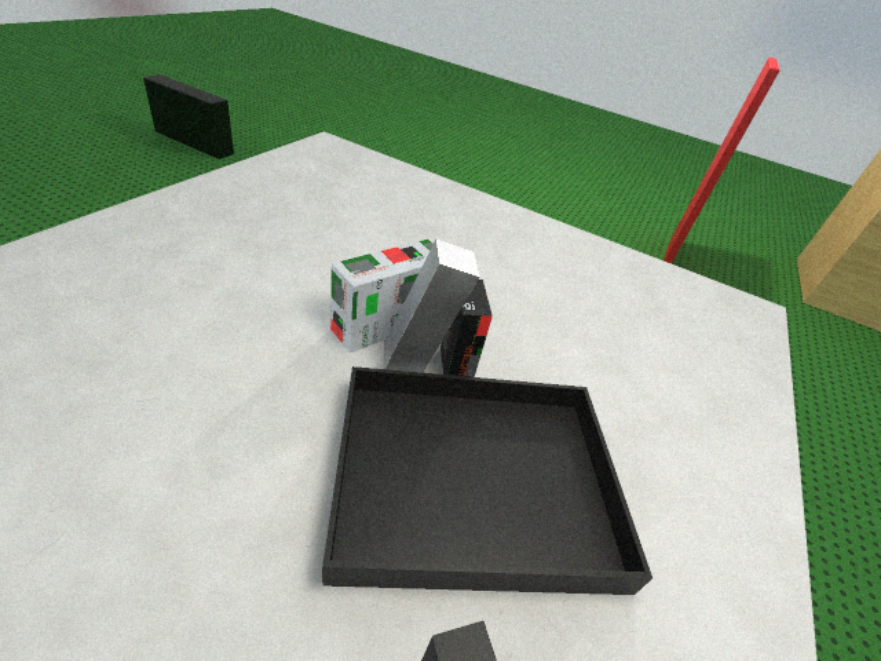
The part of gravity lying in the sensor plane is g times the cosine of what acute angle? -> approx. 40 deg
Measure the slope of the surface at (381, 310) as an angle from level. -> approx. 90 deg
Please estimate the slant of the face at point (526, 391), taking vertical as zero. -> approx. 2 deg
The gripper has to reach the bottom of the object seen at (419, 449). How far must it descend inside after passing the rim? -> approx. 1.3 in
